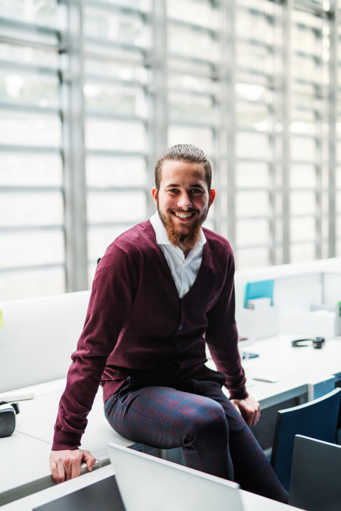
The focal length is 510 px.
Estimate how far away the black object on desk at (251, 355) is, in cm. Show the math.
Opposite edges: (242, 355), (258, 354)
True span ≈ 8.8 cm
Span in pixels = √((258 - 242)² + (355 - 354)²) = 16 px
Distance from the camera = focal length · true span / span in pixels = 510 · 8.8 / 16 = 280.5 cm
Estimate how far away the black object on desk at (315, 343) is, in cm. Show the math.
Opposite edges: (291, 342), (324, 342)
True span ≈ 18.1 cm
Span in pixels = 324 - 291 = 33 px
Distance from the camera = focal length · true span / span in pixels = 510 · 18.1 / 33 = 279.7 cm
